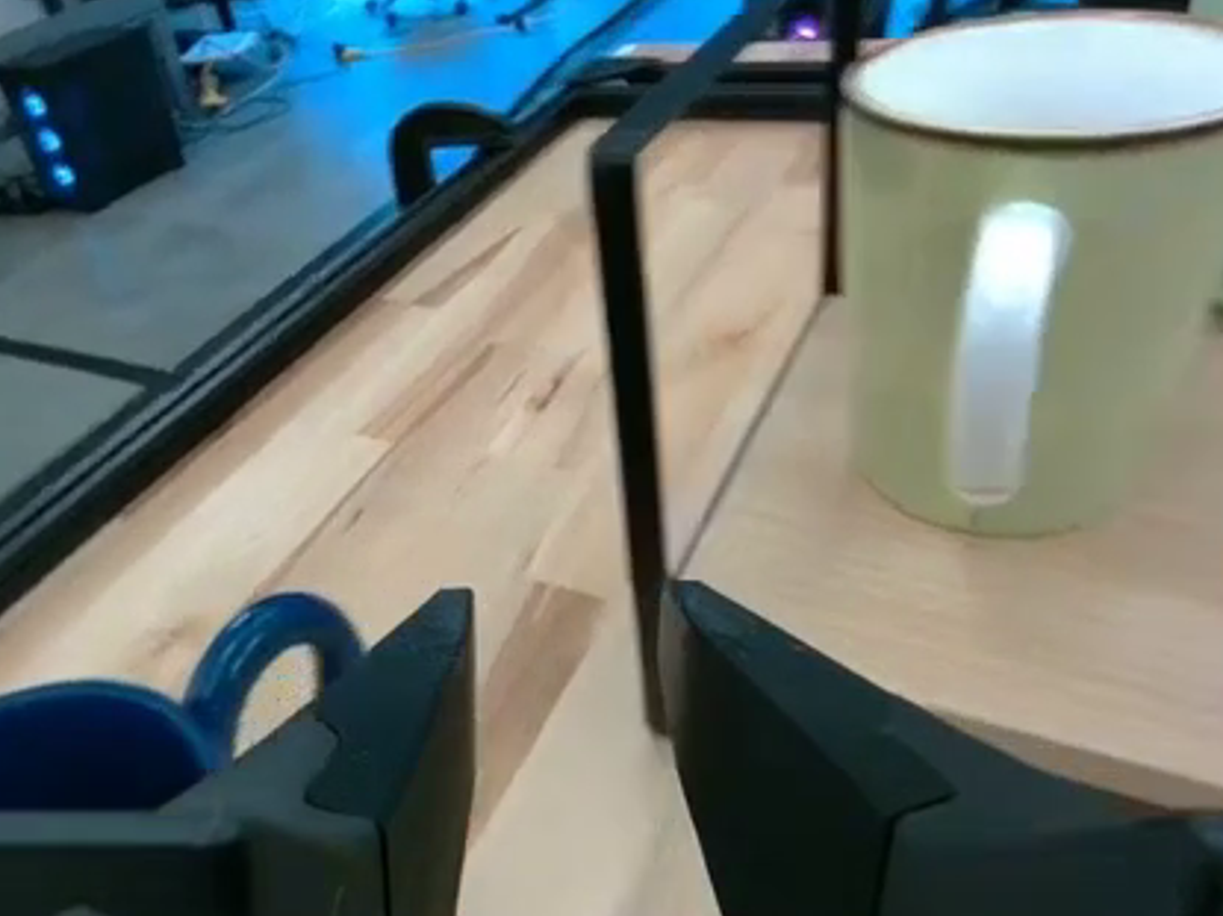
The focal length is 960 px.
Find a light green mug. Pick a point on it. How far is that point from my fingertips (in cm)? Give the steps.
Where the fingertips would meet: pixel (563, 627), depth ≈ 11.0 cm
Light green mug: pixel (1059, 154), depth ≈ 19.8 cm
Forward = object depth - fingertip depth = 19.8 - 11.0 = 8.8 cm
Right of the fingertips ≈ 11.2 cm
Down from the fingertips ≈ -8.3 cm
Distance = √(forward² + right² + down²) = √(8.8² + 11.2² + (-8.3)²) = 16.5 cm
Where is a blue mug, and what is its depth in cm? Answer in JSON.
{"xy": [69, 746], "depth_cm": 22.4}
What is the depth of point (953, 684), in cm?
23.5
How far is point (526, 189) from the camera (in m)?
0.655
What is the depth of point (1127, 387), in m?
0.235
